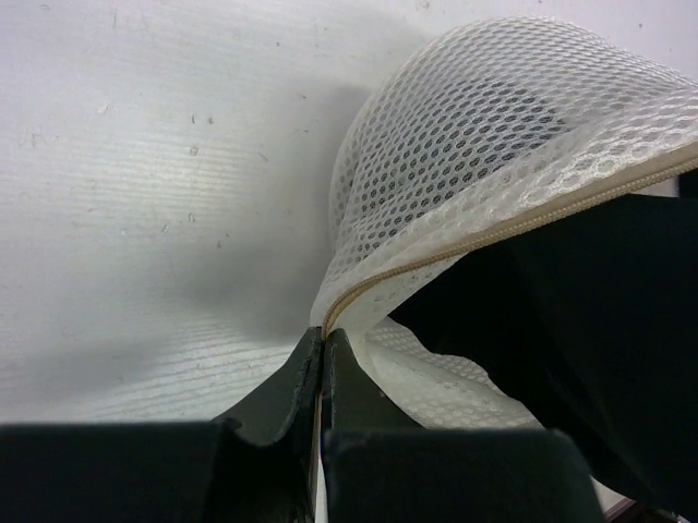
> Depth of point [482, 227] from the viewer, in cm?
Looks like 11.0 centimetres.
> Point [310, 169] vs point [325, 397]: is the first one farther from the camera? (yes/no)
yes
> Quick one: depth of point [155, 246], in cm?
The camera is 18.6 centimetres from point [155, 246].
> Quick sanity check: point [166, 134] more than 9.6 centimetres out from the camera? (yes/no)
yes
